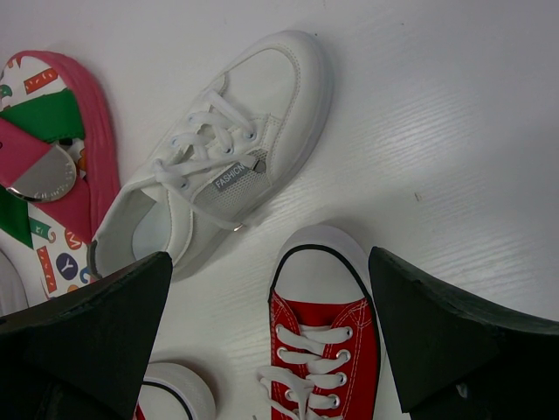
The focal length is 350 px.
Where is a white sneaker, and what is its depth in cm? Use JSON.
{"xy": [251, 129], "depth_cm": 23.9}
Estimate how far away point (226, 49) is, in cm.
29.2
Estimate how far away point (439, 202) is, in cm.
25.4
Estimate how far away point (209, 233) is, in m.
0.260
